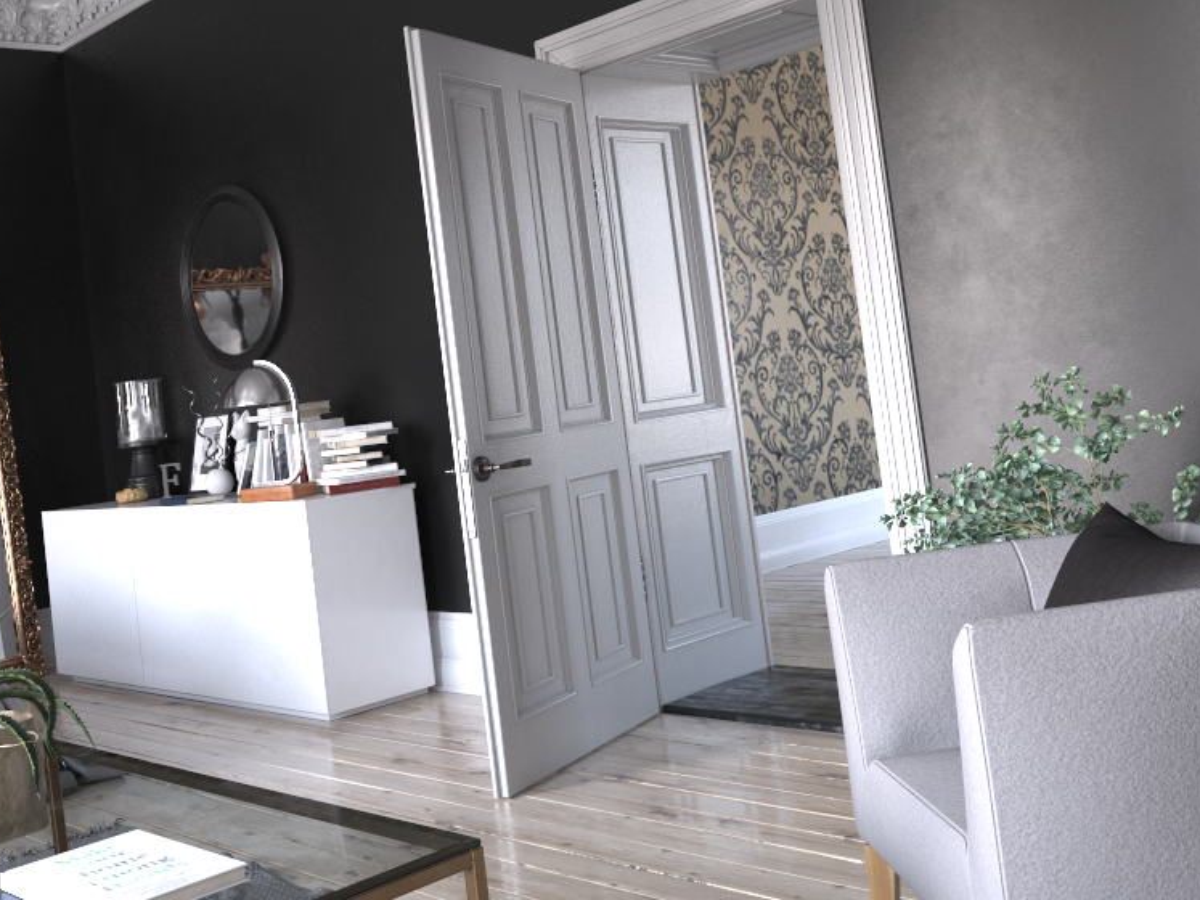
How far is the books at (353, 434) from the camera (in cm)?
605.1
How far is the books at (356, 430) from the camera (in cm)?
603.2
